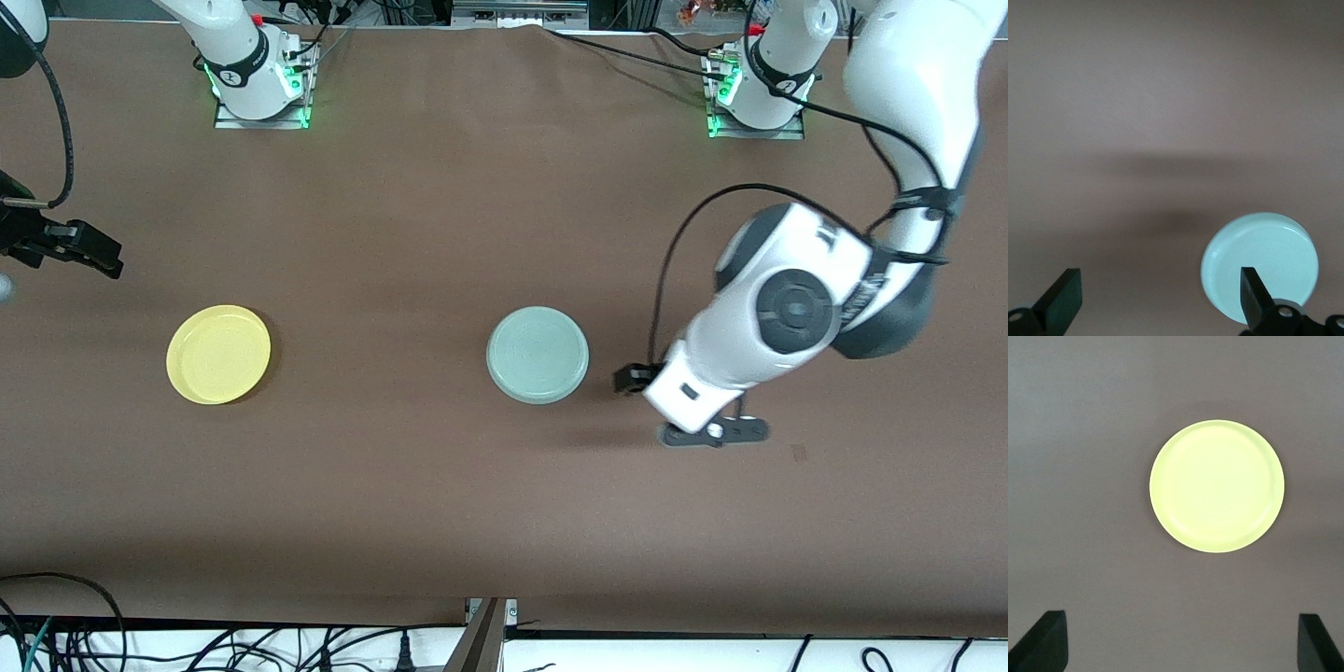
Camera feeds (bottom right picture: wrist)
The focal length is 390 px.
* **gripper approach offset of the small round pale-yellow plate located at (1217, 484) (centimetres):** 38.8
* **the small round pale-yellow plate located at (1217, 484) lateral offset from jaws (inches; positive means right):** +0.8
